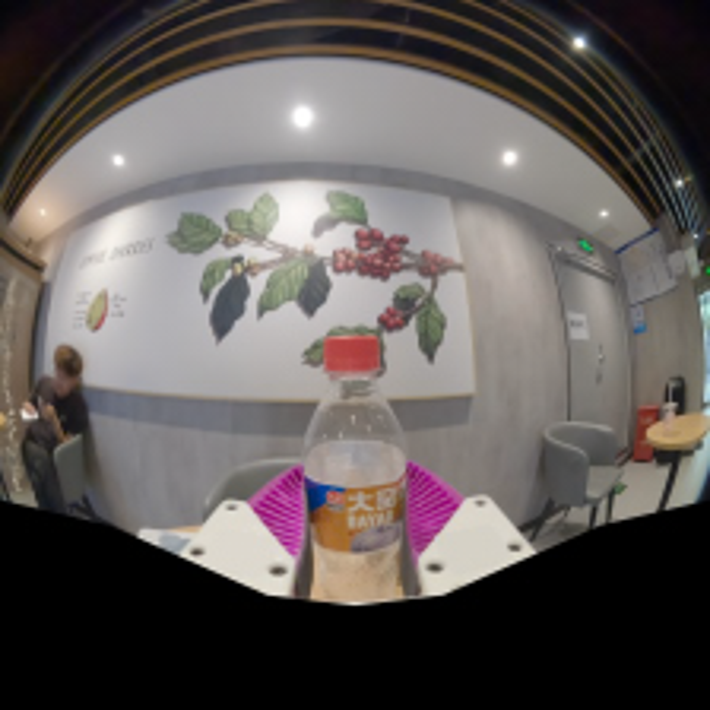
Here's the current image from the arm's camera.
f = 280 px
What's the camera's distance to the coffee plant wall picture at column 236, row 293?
roughly 123.2 cm
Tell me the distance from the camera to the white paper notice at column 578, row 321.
roughly 166.0 cm
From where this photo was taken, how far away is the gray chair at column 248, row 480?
roughly 98.6 cm
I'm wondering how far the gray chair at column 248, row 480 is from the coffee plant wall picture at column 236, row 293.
roughly 85.5 cm
